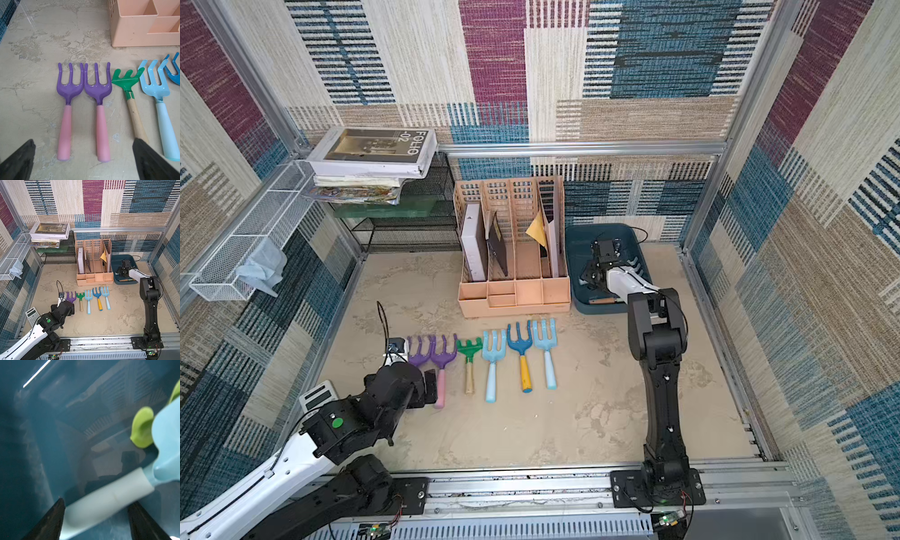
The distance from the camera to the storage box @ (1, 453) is 12.6 centimetres.
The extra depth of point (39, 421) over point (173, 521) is 6.2 centimetres.
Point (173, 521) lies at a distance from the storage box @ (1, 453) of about 18.7 centimetres.
